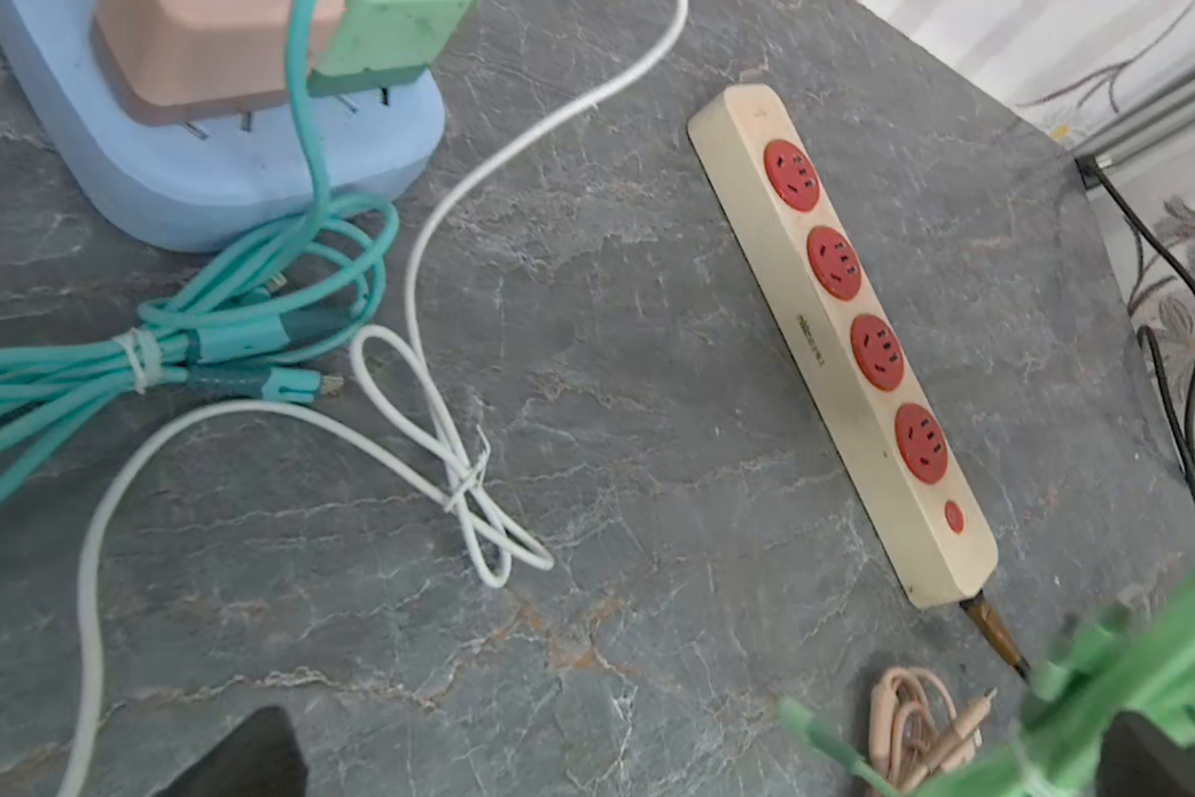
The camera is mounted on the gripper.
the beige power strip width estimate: 5 centimetres.
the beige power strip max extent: 24 centimetres.
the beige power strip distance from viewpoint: 35 centimetres.
